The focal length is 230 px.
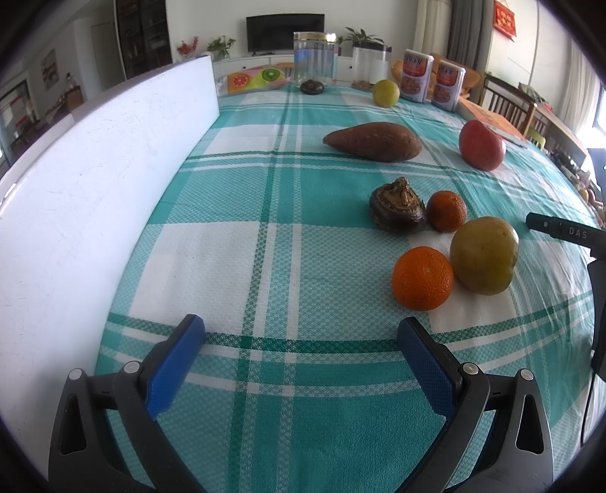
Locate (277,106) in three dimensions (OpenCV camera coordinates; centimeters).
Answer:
(-3.5, -22.0, 30.7)

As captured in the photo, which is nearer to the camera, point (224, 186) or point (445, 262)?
point (445, 262)

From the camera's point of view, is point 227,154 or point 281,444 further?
point 227,154

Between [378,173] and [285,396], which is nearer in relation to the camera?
[285,396]

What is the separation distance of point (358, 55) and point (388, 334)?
510 millimetres

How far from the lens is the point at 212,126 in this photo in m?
0.268

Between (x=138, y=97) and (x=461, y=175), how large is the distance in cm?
31.0

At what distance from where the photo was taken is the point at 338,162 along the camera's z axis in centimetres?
20.3

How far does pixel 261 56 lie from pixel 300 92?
7.946ft

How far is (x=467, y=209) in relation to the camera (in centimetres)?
16.9

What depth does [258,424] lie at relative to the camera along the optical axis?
83 mm

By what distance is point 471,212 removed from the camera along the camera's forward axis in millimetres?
167

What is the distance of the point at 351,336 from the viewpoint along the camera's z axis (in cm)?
10.9

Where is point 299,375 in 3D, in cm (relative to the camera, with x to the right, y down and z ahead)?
(-0.1, 5.8, 9.8)

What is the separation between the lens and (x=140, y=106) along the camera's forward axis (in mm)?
119

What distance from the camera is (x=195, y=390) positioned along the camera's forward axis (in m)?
0.090

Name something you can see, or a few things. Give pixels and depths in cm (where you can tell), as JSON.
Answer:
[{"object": "white board", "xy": [94, 182]}, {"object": "red apple", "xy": [481, 146], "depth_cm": 19.3}, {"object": "sweet potato", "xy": [373, 142], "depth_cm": 18.9}, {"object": "small tangerine", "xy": [446, 210], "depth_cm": 13.9}, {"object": "yellow-green pear", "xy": [484, 255], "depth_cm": 9.6}, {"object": "yellow fruit", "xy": [386, 93], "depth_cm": 30.2}]

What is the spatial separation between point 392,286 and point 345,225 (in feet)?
0.182
